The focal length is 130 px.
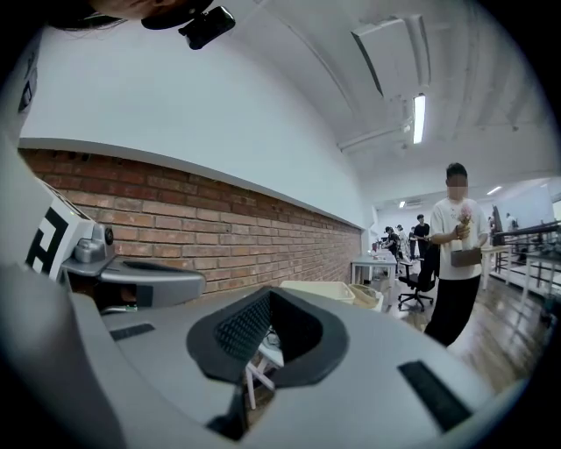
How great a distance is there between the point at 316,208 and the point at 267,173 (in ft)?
1.892

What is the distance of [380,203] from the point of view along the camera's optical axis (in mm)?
2828

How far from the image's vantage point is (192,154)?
434mm

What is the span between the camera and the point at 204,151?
18.50 inches

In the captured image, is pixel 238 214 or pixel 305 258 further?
pixel 305 258

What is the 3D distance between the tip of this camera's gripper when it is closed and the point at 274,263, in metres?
0.790

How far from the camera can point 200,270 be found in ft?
1.761

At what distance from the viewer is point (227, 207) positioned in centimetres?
67.0

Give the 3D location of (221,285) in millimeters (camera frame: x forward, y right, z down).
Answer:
(596, -274, 304)

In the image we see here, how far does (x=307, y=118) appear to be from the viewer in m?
1.268

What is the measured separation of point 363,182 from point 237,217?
3565 mm

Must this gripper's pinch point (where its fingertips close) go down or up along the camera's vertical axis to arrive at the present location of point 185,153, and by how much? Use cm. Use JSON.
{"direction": "up", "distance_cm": 32.7}

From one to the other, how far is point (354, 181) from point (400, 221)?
2.595m

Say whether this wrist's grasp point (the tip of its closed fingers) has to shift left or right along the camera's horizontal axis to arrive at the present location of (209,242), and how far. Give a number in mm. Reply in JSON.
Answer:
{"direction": "left", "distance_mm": 309}

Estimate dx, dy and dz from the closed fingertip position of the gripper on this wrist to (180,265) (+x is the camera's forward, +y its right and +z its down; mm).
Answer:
(371, -403, 122)

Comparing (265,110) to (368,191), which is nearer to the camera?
(265,110)

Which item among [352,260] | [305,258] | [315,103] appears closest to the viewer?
[305,258]

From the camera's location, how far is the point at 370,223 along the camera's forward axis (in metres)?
2.934

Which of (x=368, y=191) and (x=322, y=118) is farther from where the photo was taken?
(x=368, y=191)

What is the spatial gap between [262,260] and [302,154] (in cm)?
90.5

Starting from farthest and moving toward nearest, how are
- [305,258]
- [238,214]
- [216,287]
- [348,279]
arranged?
[348,279]
[305,258]
[238,214]
[216,287]

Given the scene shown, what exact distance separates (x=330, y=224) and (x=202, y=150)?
1513mm

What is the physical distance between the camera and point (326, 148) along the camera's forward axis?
1525mm

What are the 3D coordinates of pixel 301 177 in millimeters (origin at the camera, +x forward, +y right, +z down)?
(976, 195, -359)

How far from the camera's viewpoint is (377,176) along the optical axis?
2.753 meters

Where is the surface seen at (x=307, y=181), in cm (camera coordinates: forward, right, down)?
(103.0, 24.8, -35.0)

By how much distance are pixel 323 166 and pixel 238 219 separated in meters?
1.126
